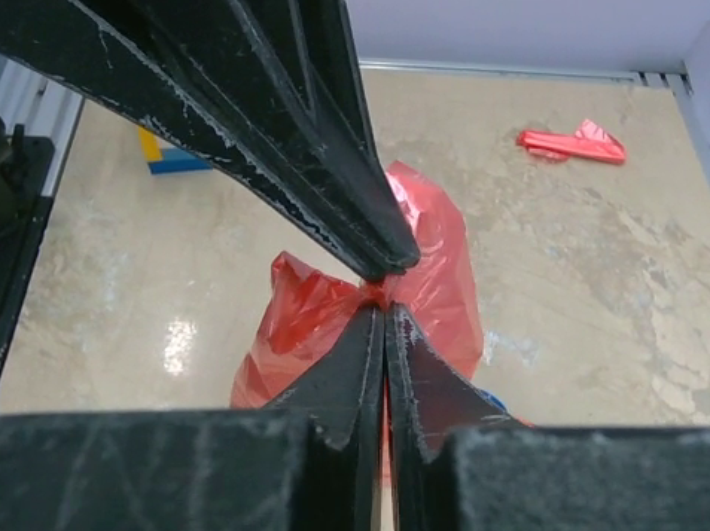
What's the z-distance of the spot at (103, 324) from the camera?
530 millimeters
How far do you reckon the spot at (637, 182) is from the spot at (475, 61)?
268 millimeters
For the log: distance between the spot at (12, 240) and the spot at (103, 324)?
122 millimeters
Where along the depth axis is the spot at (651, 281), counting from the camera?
579 millimeters
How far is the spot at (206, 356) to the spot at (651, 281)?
439 millimeters
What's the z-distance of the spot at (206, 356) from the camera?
522 millimeters
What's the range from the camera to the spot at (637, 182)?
641 millimeters
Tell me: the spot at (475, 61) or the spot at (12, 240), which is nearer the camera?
the spot at (12, 240)
